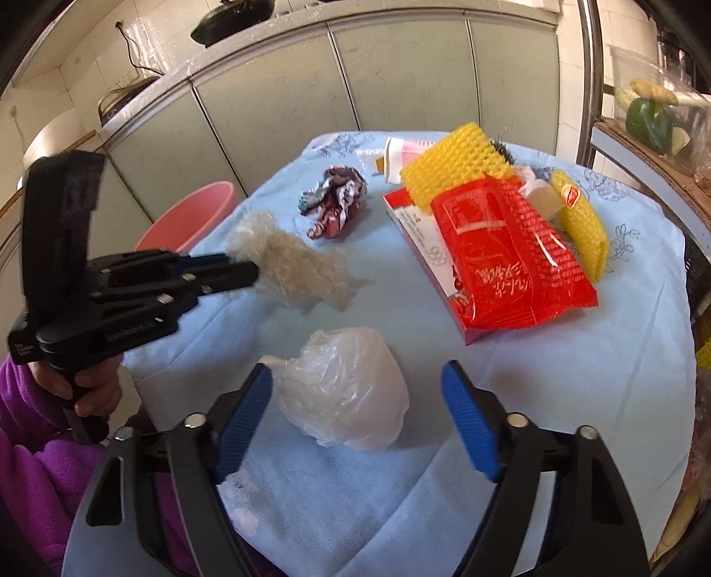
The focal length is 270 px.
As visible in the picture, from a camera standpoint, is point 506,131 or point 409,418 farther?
point 506,131

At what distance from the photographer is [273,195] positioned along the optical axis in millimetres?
333

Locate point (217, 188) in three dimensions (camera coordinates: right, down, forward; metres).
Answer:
(-0.251, -0.188, 0.425)

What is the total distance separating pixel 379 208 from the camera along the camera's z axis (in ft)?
0.86

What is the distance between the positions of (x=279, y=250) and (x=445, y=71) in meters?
0.79

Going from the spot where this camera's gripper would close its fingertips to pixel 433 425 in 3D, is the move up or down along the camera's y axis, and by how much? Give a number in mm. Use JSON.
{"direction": "down", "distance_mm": 36}

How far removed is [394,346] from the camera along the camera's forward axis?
0.556 feet

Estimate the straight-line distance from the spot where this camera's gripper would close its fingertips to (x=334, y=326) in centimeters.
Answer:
6.4

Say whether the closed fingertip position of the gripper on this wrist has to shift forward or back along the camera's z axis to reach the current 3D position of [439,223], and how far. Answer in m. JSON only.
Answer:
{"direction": "forward", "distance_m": 0.029}

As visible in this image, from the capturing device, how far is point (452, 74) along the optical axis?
57.5 centimetres

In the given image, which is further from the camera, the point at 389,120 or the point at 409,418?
the point at 389,120

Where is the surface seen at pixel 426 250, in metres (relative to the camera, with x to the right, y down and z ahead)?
(0.047, -0.028, 0.177)

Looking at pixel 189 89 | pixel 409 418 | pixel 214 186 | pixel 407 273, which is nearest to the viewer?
pixel 409 418

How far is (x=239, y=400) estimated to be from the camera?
0.08 m

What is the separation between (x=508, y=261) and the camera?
0.13m

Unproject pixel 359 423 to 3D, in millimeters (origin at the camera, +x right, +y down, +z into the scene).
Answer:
(1, 54, 104)

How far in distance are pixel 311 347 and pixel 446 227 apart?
0.332ft

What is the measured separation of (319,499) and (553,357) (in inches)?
6.29

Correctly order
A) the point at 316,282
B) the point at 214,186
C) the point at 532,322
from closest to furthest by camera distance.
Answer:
the point at 532,322, the point at 316,282, the point at 214,186

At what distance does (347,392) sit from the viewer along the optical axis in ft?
0.34

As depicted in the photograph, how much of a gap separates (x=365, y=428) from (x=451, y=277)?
0.10 metres

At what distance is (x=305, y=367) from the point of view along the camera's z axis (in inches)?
4.45

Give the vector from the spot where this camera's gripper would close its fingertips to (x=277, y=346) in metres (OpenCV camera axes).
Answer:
(-0.058, 0.002, 0.061)

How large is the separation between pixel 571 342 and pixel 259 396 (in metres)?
0.18

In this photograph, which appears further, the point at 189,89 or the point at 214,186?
the point at 189,89

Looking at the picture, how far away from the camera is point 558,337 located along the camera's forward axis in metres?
0.14

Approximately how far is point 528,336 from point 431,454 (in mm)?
93
